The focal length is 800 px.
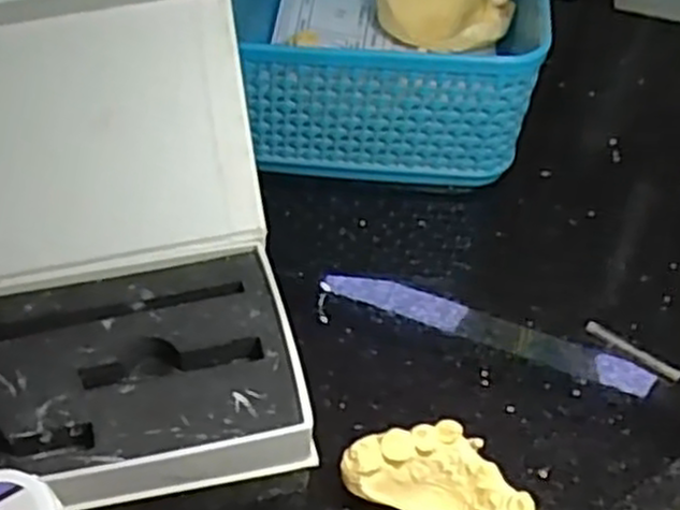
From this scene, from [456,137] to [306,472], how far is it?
0.515ft

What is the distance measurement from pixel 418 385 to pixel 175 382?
0.091 meters

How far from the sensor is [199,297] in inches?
11.57

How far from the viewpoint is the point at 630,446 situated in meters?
0.289

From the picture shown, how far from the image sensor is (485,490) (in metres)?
0.256

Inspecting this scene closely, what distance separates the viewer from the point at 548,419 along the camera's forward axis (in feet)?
0.966

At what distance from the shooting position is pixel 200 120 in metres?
0.301

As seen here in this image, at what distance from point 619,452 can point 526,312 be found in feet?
0.209

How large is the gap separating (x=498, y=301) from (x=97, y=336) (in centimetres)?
15.6

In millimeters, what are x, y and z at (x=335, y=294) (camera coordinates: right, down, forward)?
(-3, 17, 325)

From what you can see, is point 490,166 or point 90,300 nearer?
point 90,300

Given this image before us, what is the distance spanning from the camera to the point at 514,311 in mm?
325

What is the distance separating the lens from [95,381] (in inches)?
10.61

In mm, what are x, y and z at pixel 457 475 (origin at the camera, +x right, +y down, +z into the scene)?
(37, 71, 259)

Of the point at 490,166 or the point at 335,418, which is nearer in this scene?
the point at 335,418

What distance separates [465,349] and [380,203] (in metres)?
0.084

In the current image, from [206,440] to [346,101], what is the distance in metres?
0.155

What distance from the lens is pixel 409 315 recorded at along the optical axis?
1.048 feet

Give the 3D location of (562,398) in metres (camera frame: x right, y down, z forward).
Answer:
(0.078, 0.053, 0.300)

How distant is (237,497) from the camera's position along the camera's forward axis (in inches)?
10.44
